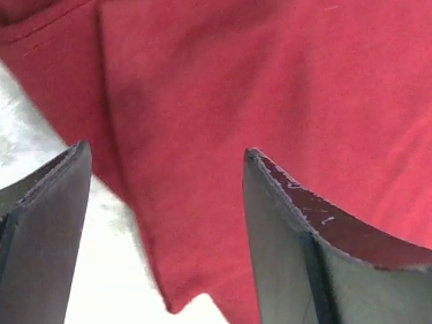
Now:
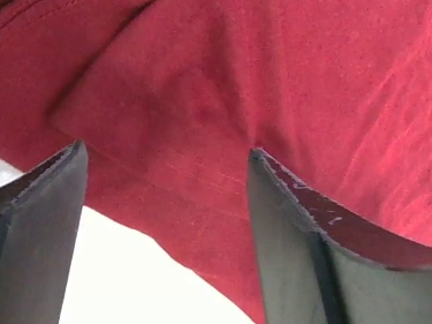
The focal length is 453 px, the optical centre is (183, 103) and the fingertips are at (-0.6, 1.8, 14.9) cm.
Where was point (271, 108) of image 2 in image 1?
[300, 138]
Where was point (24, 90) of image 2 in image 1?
[84, 67]
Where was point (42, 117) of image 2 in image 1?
[96, 98]
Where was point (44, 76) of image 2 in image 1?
[102, 58]
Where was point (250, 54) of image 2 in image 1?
[287, 78]
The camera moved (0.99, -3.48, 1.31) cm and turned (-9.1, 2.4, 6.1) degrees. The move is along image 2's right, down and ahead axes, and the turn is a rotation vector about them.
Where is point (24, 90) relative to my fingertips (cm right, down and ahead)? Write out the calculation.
Match in image 1: (84, 67)
Lens distortion: small
With the camera's turn undone = (84, 67) rotated by (9.1, -2.4, -6.1) degrees = (54, 5)
Shift in y = 5 - 90 = -85 px
Pixels from centre = 5 - 103 = -98 px
Depth = (focal length × move down - pixels from centre × move ahead) / shift = (453 × (-3.48) - (-98) × 1.31) / (-85) = (-1576.44 - (-128.38)) / (-85) = -1448.06 / (-85) = 17.0 cm
Right of the camera = (x - centre x) × depth / focal length = (24 - 183) × 17.0 / 453 = -6.0 cm
Down from the camera = (y - centre y) × depth / focal length = (90 - 103) × 17.0 / 453 = -0.5 cm
Offset = (right, down, depth) - fingertips = (-6.0, -0.5, 17.0) - (-0.6, 1.8, 14.9) = (-5.4, -2.3, 2.1) cm
If I closed now, would that point be between the fingertips? no
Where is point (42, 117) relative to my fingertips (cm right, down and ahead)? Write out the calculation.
Match in image 1: (96, 98)
Lens distortion: small
With the camera's turn undone = (96, 98) rotated by (9.1, -2.4, -6.1) degrees = (71, 36)
Shift in y = 36 - 117 = -81 px
Pixels from centre = 36 - 103 = -67 px
Depth = (focal length × move down - pixels from centre × move ahead) / shift = (453 × (-3.48) - (-67) × 1.31) / (-81) = (-1576.44 - (-87.77)) / (-81) = -1488.67 / (-81) = 18.4 cm
Right of the camera = (x - centre x) × depth / focal length = (42 - 183) × 18.4 / 453 = -5.7 cm
Down from the camera = (y - centre y) × depth / focal length = (117 - 103) × 18.4 / 453 = 0.6 cm
Offset = (right, down, depth) - fingertips = (-5.7, 0.6, 18.4) - (-0.6, 1.8, 14.9) = (-5.1, -1.2, 3.5) cm
If I closed now, would that point be between the fingertips? no
